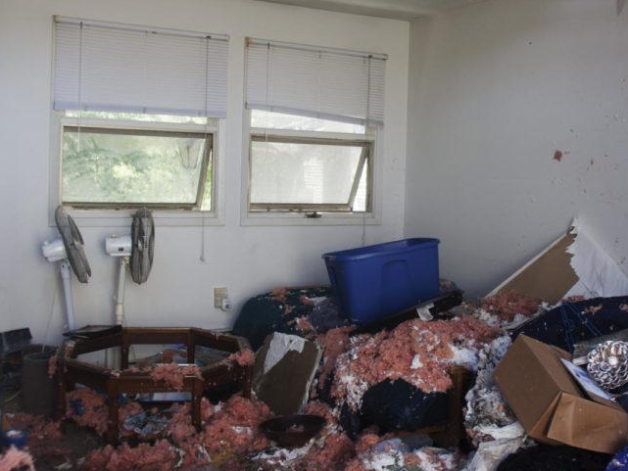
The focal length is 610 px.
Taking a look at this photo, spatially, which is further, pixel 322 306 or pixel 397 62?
pixel 397 62

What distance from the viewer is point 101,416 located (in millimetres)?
3520

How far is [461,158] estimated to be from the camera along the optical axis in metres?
4.48

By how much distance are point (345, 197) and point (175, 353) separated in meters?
1.79

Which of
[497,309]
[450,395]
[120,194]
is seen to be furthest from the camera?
[120,194]

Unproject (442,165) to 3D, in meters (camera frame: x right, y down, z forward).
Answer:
(1.00, -0.54, 4.67)

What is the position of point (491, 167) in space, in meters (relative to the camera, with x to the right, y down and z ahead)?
(1.25, -0.48, 4.23)

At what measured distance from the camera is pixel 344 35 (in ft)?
15.7

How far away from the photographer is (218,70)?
175 inches

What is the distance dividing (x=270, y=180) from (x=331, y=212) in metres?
0.56

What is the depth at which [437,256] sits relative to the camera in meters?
3.95

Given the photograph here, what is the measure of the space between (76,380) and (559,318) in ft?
8.50

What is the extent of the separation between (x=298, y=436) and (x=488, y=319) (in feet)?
4.20

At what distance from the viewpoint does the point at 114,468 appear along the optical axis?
3.06 meters

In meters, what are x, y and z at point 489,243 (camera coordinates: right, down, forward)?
(1.25, 0.06, 4.27)

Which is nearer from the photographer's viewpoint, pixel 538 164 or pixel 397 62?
pixel 538 164

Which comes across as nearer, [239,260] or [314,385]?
[314,385]

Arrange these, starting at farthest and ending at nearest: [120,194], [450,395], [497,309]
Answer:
[120,194] → [497,309] → [450,395]

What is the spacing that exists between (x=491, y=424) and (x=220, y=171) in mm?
2678

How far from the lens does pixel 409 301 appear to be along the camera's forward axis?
385 cm

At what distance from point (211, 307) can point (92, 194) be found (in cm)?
115

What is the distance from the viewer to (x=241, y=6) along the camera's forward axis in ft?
14.7

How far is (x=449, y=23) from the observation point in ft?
15.1
